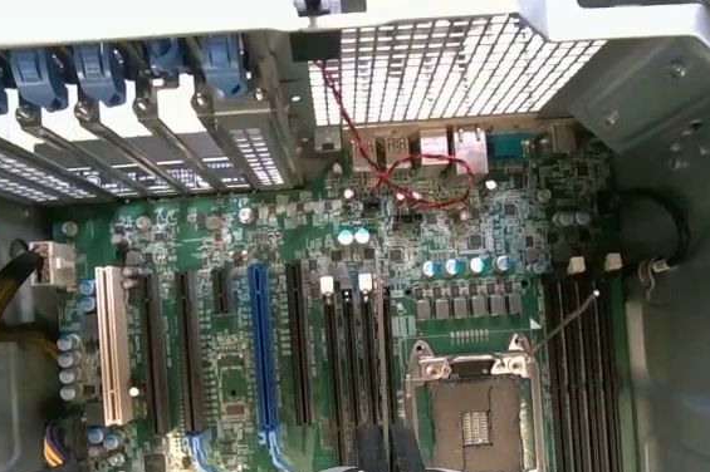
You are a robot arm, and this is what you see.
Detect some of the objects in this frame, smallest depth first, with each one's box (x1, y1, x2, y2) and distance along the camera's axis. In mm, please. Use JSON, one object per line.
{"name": "blue plastic clip", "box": [10, 49, 68, 112], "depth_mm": 156}
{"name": "blue plastic clip", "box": [74, 44, 126, 107], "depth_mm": 157}
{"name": "blue plastic clip", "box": [201, 34, 248, 99], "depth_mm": 157}
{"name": "blue plastic clip", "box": [148, 39, 183, 74], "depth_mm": 161}
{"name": "black cable", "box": [614, 188, 691, 267], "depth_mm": 236}
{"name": "multicolored cable bundle", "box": [43, 423, 70, 468], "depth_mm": 242}
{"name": "red wire", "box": [315, 62, 474, 208], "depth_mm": 246}
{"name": "black memory slot", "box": [211, 267, 232, 315], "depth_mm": 272}
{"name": "black memory slot", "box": [176, 271, 206, 433], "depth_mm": 273}
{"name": "blue expansion slot", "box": [248, 264, 279, 433], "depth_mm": 273}
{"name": "black memory slot", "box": [285, 262, 314, 426], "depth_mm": 273}
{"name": "black memory slot", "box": [139, 275, 172, 434], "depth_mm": 274}
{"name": "black memory slot", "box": [323, 296, 349, 466], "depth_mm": 276}
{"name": "black memory slot", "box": [342, 289, 362, 428], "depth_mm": 278}
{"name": "black memory slot", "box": [361, 294, 382, 424], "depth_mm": 278}

